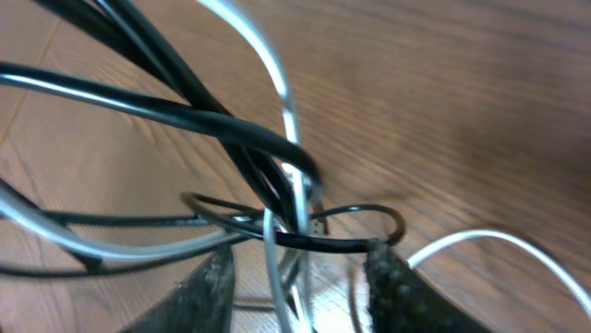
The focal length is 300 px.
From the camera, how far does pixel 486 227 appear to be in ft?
0.57

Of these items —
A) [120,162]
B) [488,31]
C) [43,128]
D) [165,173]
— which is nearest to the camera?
[488,31]

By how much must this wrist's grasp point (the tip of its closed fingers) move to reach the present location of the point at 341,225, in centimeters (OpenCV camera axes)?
(3.5, 0.9, 12.3)

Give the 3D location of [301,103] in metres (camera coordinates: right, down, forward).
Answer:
(0.008, -0.054, 0.261)

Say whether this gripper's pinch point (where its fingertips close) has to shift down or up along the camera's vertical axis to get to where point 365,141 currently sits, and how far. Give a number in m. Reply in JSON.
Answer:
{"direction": "up", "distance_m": 0.052}

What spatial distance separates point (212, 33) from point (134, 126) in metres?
0.16

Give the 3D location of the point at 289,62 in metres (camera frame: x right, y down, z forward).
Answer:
(-0.003, -0.095, 0.279)

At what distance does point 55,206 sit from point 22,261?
4.45 inches

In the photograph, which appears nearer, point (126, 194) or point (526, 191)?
point (526, 191)

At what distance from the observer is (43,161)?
0.52 metres

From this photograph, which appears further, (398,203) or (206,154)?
(206,154)

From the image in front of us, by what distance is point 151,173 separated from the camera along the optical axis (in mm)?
349

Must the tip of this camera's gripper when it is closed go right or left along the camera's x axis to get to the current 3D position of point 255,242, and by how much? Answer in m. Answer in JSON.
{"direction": "left", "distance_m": 0.031}

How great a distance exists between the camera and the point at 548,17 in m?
0.18

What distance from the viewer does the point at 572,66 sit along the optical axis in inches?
6.66

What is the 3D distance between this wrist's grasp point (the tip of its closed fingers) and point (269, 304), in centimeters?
15.7

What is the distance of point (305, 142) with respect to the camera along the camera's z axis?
25.0cm

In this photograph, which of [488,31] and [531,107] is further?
[488,31]

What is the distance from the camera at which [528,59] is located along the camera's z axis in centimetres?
18.1

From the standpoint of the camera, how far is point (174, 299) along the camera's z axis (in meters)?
0.06

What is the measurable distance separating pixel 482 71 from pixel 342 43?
110 mm

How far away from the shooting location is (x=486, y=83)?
0.19m

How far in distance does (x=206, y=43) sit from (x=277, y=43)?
107 mm

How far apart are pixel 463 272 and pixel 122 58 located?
19.92 inches

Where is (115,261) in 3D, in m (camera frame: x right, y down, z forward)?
(-0.207, 0.112, 0.348)

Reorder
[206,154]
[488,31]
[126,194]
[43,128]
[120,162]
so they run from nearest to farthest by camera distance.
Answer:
[488,31] → [206,154] → [126,194] → [120,162] → [43,128]

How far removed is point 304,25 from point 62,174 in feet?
1.46
